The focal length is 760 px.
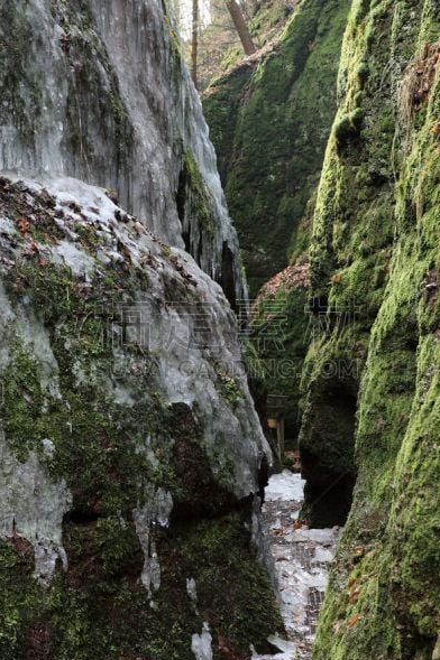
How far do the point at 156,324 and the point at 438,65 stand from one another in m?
3.63

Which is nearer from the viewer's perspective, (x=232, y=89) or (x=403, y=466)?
(x=403, y=466)

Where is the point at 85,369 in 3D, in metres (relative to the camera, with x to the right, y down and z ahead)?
(-1.22, 0.36, 6.91)

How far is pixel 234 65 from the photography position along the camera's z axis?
25.5 metres

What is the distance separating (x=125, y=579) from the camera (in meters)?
6.42

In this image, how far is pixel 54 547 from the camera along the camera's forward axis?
6051 mm

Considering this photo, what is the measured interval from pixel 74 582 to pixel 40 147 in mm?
4549

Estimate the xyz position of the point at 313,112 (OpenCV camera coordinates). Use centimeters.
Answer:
(277, -644, 2253)

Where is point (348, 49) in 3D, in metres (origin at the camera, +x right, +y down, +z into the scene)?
(2.22, -4.84, 13.16)

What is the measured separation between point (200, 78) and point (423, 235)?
2560 centimetres

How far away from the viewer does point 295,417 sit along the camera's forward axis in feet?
61.7

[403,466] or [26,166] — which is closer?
[403,466]

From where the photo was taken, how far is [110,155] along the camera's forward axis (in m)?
9.33

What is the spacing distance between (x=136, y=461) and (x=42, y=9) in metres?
5.23

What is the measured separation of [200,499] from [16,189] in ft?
11.5

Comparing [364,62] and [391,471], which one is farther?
[364,62]

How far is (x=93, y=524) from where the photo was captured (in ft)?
21.0

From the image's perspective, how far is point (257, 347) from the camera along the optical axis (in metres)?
19.8

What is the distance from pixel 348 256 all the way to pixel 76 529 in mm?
6934

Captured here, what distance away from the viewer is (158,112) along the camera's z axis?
11013 mm

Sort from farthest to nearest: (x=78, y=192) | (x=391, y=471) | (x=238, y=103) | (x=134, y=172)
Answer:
(x=238, y=103)
(x=134, y=172)
(x=78, y=192)
(x=391, y=471)

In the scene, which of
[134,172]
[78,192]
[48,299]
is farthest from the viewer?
[134,172]

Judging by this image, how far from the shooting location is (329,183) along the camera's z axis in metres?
13.1
